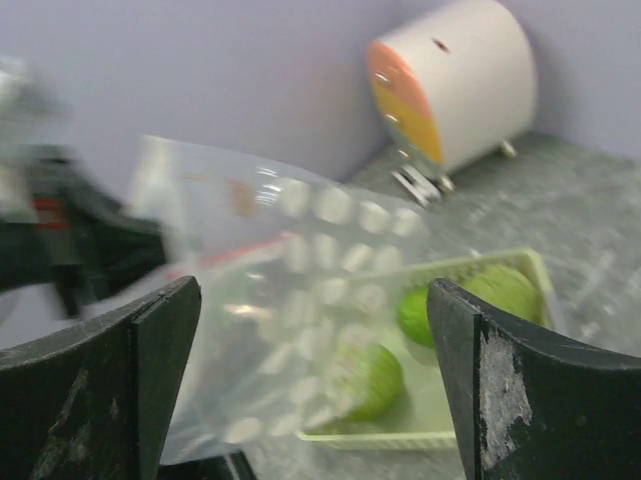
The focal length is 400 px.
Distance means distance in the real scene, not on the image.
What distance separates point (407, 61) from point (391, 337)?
384 millimetres

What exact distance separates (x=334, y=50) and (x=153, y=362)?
2.339ft

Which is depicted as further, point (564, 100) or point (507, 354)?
point (564, 100)

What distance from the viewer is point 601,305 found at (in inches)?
18.66

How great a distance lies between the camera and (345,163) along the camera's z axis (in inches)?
32.96

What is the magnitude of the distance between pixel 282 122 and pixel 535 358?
694mm

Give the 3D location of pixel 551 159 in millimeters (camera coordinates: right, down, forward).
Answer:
(371, -129, 650)

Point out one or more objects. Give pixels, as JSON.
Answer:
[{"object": "bag", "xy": [291, 271]}]

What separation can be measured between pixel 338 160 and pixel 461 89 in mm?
329

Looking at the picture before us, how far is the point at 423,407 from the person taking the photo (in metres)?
0.476

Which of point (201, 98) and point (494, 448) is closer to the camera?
point (494, 448)

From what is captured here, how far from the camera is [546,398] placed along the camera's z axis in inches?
2.66

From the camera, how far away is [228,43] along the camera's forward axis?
1.994ft

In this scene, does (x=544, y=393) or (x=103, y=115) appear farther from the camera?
(x=103, y=115)

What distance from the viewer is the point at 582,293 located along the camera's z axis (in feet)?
1.612

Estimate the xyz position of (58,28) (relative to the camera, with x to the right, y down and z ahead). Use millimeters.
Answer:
(-337, -262, 487)

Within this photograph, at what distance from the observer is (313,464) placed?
0.484 metres

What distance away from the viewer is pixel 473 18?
54.8 centimetres
